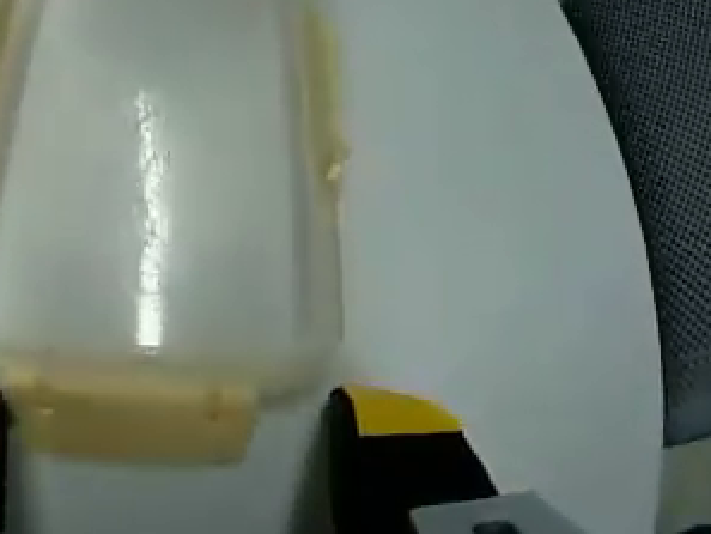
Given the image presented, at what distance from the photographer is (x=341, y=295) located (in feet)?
0.489

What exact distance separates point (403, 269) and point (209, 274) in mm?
59

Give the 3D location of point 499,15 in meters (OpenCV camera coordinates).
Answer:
(0.074, -0.109, 0.211)

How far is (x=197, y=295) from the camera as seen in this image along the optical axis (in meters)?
0.134

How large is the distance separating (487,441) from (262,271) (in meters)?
0.091

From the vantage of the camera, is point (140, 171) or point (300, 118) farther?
point (300, 118)

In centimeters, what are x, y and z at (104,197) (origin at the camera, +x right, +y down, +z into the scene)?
(-7.1, -1.9, 13.1)

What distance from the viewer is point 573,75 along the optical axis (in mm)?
217

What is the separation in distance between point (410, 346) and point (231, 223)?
6.5cm

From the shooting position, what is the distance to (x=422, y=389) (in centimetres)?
15.1

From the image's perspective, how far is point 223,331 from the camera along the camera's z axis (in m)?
0.135

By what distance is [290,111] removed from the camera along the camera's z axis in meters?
0.159

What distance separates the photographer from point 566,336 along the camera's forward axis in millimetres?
175

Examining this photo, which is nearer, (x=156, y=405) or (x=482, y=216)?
(x=156, y=405)

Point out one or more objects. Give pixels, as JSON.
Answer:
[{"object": "clear container", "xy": [142, 176]}]

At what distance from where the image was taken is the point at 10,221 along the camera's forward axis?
119mm
